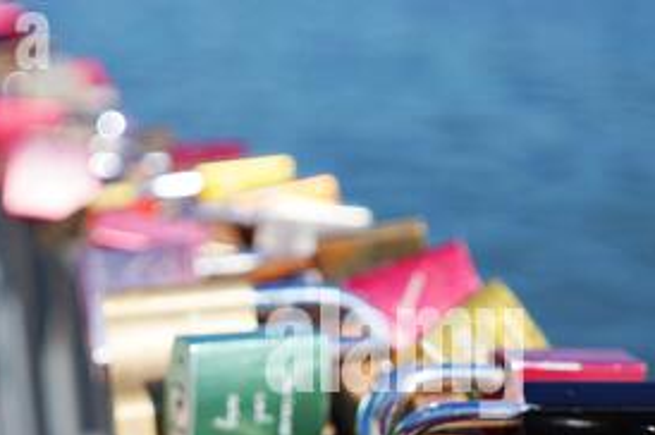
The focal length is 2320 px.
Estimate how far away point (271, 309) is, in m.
0.588
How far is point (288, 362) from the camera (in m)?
0.542
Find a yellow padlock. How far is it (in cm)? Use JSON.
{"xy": [154, 345], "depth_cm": 58.1}
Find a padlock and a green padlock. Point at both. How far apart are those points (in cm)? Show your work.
Padlock: pixel (567, 426), depth: about 47.8 cm
Green padlock: pixel (247, 400), depth: about 54.8 cm
Difference across the image: about 7.1 cm
Depth difference = 54.8 - 47.8 = 7.0 cm
Distance = sqrt(difference across the image^2 + depth difference^2) = sqrt(7.1^2 + 7.0^2) = 10.0 cm
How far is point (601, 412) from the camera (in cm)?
47.8
